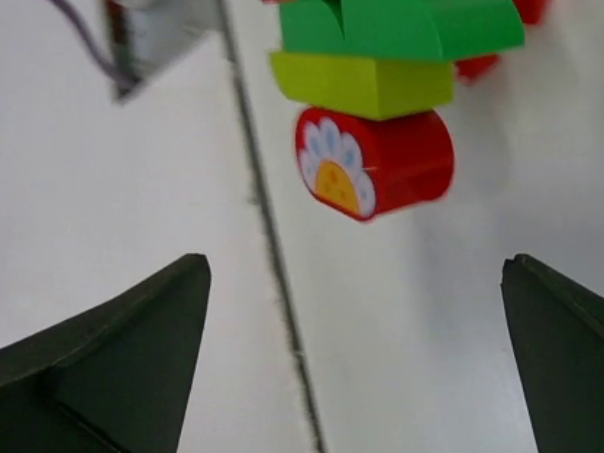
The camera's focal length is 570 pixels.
Prompt: Which is more close to camera, the flower at column 333, row 162 or the surface at column 470, row 175?
Response: the flower at column 333, row 162

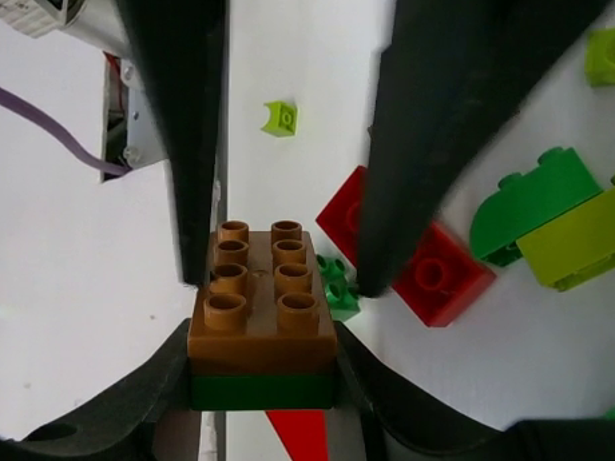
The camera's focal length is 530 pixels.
Prompt: Which is more close to camera, the surface at column 468, row 346 or the green brick at column 261, row 392?
Response: the green brick at column 261, row 392

